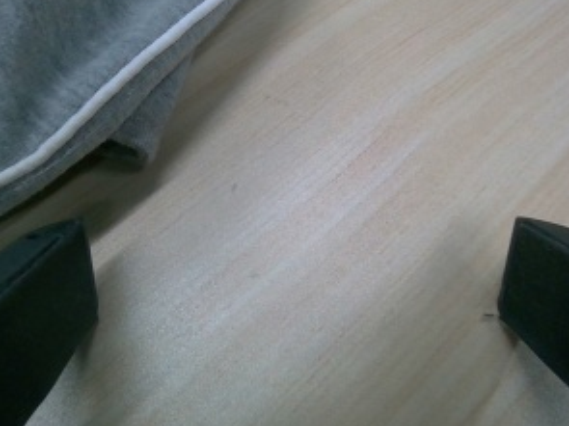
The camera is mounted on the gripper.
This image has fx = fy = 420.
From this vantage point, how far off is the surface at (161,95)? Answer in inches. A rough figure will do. Its depth is about 4 inches.
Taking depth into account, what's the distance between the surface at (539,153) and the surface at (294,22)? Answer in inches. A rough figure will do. Straight line: 3 inches.
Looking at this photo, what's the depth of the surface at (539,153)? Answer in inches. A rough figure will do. The depth is 5 inches.
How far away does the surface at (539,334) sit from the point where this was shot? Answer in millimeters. Somewhere near 81 millimeters.
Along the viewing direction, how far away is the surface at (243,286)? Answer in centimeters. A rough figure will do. Depth: 10 centimeters.
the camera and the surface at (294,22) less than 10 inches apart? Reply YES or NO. YES
